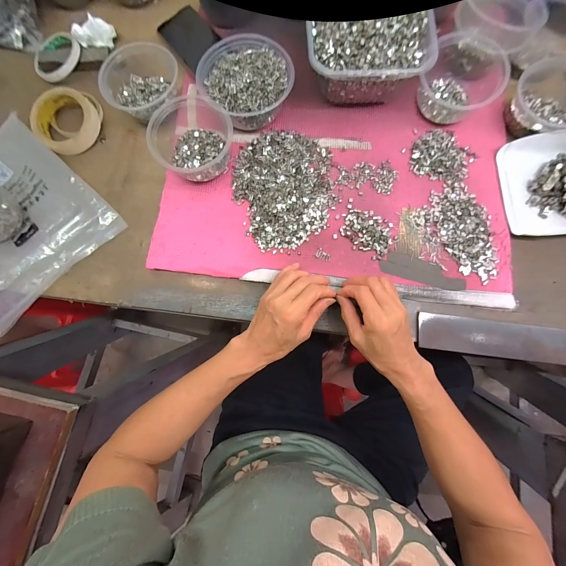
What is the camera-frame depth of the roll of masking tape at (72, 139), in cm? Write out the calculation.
Opposite edges: (29, 121), (102, 121)
True span parallel to the image plane ~ 11.8 cm
Span in pixels = 102 - 29 = 73 px
Focal length ~ 270 px
Distance from the camera = focal length * true span / span in pixels = 270 * 11.8 / 73 = 43.6 cm
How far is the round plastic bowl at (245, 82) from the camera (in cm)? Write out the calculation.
Opposite edges: (212, 45), (277, 113)
True span parallel to the image plane ~ 14.3 cm
Span in pixels = sqrt((277 - 212)**2 + (113 - 45)**2) = 94 px
Distance from the camera = focal length * true span / span in pixels = 270 * 14.3 / 94 = 41.1 cm
